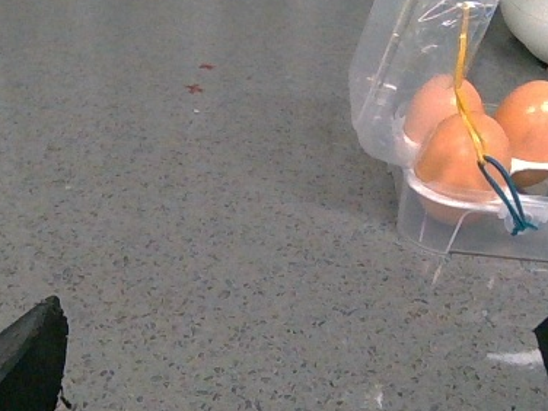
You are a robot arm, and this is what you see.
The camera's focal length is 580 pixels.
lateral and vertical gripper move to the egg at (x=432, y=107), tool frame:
8.0 cm right and 3.5 cm down
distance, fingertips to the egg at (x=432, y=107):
21.0 cm
